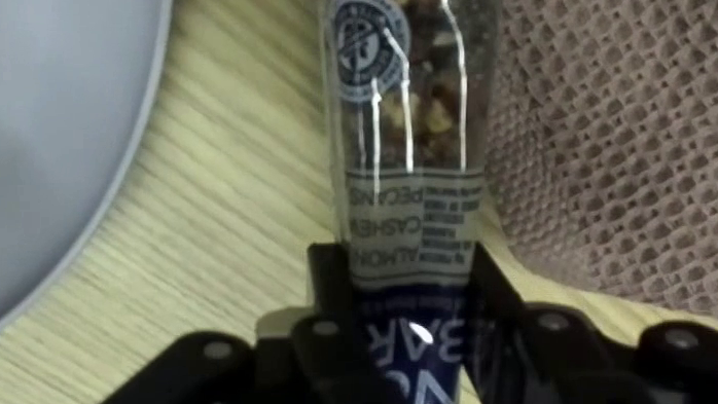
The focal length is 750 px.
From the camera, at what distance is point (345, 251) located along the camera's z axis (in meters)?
0.159

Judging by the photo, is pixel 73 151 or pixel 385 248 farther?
pixel 73 151

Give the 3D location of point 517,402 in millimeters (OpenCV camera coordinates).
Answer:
(26, 33, 129)

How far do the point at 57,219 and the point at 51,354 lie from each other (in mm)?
51

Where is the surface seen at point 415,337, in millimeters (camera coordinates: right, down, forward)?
(11, 27, 153)

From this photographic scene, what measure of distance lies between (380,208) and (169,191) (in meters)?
0.077

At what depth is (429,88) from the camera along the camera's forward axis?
14.2 cm

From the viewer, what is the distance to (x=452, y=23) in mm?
139

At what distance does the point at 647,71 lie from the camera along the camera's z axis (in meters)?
0.187

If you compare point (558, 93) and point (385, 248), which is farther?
point (558, 93)

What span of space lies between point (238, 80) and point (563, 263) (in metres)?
0.093

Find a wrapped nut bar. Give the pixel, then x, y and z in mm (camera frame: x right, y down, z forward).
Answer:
(414, 86), at (10, -21, 142)

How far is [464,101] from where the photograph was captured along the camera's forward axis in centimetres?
14.4

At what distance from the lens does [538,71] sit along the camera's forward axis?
19.0 cm

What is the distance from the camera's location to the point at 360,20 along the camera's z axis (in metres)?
0.139

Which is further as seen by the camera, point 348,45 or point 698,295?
point 698,295

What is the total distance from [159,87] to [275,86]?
0.098 ft

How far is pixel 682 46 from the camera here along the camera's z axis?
0.185 meters
